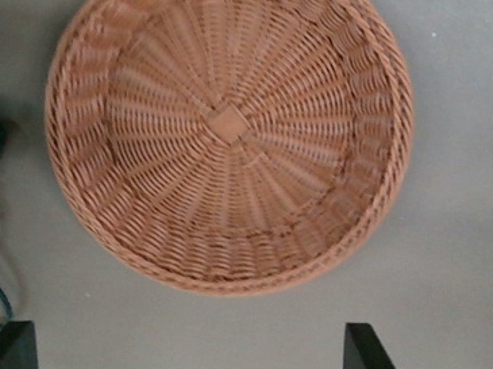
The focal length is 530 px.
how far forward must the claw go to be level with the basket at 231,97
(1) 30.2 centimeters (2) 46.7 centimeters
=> (1) 30.2 centimeters
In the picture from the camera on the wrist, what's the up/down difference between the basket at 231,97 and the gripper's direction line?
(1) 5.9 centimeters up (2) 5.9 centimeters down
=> (1) 5.9 centimeters up
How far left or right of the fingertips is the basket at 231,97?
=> 1.2 centimeters right
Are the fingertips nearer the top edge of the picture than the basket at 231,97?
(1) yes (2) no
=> (2) no
